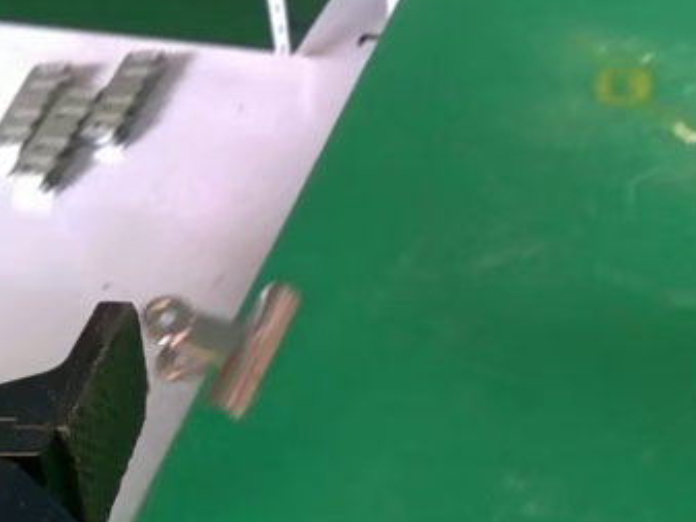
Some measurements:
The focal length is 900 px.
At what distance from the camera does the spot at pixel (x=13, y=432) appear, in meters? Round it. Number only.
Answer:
0.12
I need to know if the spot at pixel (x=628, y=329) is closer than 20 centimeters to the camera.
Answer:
Nope.
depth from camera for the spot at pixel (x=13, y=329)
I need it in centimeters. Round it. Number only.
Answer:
55
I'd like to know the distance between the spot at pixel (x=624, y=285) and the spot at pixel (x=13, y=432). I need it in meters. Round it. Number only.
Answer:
0.35
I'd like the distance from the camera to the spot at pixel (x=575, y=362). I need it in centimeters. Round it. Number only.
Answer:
40
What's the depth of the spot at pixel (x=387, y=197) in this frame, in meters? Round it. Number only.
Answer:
0.48
